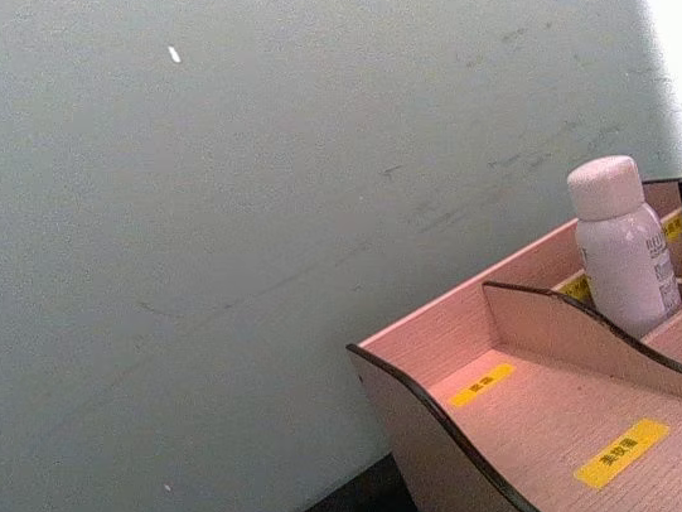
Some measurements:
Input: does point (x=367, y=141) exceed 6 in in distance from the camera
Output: yep
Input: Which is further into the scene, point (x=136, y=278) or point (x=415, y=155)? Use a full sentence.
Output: Between point (x=136, y=278) and point (x=415, y=155), the more distant from the lens is point (x=415, y=155).
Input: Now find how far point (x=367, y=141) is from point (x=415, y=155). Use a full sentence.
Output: Going straight from point (x=415, y=155) to point (x=367, y=141) covers 1.7 in.
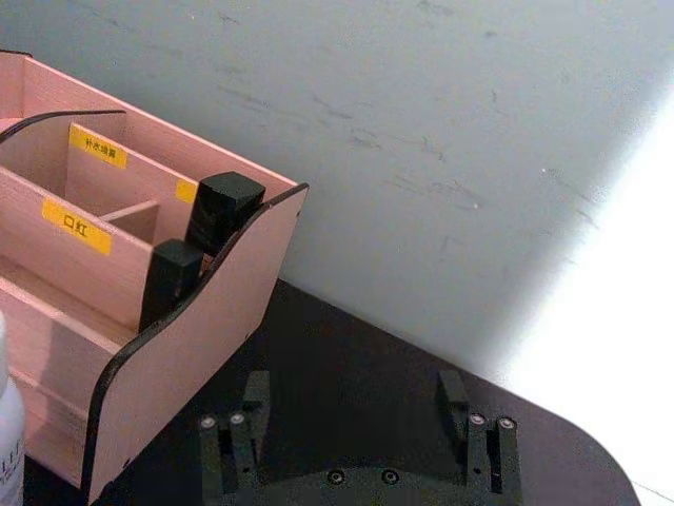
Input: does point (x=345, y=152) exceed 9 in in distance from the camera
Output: yep
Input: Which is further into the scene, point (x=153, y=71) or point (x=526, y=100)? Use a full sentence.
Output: Between point (x=153, y=71) and point (x=526, y=100), the more distant from the lens is point (x=153, y=71).
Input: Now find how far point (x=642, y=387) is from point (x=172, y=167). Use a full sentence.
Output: Going straight from point (x=172, y=167) to point (x=642, y=387) covers 18.8 in.
